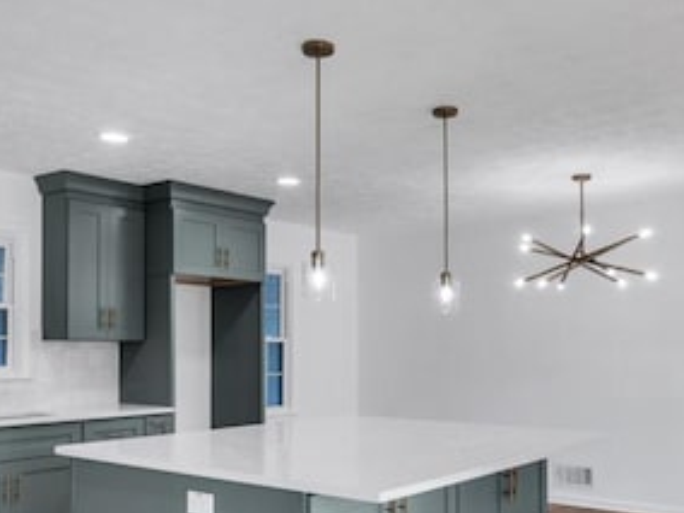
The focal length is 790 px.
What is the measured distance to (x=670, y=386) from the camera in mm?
6108

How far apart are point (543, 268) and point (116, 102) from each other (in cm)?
421

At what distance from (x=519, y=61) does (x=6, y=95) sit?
2264 mm

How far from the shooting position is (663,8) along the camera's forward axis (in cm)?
283

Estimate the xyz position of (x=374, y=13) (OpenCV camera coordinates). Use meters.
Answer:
(0.11, -0.83, 2.85)

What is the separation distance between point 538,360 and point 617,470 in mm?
1124

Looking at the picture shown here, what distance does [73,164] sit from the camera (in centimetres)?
500

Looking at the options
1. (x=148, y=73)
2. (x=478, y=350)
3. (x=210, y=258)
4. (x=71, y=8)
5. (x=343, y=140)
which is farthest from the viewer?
(x=478, y=350)

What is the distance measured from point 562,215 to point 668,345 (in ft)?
4.47

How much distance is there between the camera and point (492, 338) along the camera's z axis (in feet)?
23.3

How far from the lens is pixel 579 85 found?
361 centimetres

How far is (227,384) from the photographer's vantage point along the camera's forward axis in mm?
6262

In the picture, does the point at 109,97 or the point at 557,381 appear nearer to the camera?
the point at 109,97

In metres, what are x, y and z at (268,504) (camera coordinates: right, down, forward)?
(-0.24, 0.81, 2.47)

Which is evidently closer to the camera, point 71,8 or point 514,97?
point 71,8

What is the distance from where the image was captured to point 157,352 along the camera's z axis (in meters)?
5.42

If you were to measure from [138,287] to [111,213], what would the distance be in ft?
1.78

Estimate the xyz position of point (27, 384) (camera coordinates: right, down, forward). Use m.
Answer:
(-2.08, 0.85, 5.08)

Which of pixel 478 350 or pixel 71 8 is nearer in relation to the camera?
pixel 71 8

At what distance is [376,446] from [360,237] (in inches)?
200

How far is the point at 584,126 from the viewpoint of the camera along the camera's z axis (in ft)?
13.9

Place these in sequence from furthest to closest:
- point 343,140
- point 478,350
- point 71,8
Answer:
point 478,350, point 343,140, point 71,8

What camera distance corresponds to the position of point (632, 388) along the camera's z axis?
20.6ft
